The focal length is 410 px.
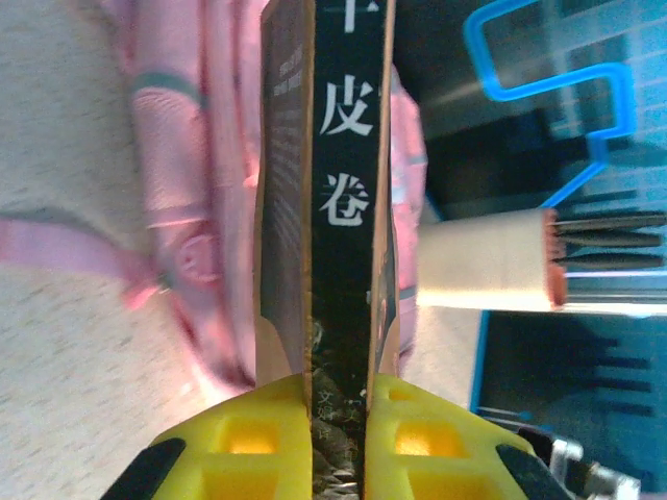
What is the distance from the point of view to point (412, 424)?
2.77 inches

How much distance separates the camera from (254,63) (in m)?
0.31

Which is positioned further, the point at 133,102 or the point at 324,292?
the point at 133,102

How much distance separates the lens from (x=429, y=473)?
0.06 metres

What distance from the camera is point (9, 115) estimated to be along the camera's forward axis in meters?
0.23

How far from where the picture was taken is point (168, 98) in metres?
0.25

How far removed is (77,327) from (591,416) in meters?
0.87

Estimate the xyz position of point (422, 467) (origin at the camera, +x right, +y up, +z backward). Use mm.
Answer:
(13, -31, -58)

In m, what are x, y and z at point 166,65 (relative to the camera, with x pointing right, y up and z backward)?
(-0.105, 0.116, -0.254)

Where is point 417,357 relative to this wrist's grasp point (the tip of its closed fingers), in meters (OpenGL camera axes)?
(0.130, -0.136, -0.543)

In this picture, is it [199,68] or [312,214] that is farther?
[199,68]

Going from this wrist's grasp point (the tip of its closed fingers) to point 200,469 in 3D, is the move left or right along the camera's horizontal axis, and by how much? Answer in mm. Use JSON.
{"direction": "left", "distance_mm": 21}

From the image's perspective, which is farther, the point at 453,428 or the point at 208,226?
the point at 208,226

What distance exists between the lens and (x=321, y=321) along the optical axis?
2.71 inches

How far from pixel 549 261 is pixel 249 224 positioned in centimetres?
38.2

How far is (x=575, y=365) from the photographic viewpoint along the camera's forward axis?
82.1 centimetres

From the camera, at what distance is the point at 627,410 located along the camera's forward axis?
73.7 centimetres

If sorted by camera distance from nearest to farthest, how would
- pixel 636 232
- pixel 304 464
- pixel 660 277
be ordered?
pixel 304 464 < pixel 636 232 < pixel 660 277

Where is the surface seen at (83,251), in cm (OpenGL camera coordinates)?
(-16.0, -0.1, -25.8)

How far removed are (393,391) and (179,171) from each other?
23.1 cm

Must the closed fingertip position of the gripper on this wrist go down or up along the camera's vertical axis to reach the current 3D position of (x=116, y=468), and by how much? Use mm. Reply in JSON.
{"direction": "down", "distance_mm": 112}

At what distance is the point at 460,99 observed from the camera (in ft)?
1.79

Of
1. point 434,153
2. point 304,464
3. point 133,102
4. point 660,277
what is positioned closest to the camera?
point 304,464

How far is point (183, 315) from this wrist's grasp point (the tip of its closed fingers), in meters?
0.21

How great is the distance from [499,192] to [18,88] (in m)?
0.65

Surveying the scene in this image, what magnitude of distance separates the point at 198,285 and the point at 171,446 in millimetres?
233

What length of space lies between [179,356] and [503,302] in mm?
395
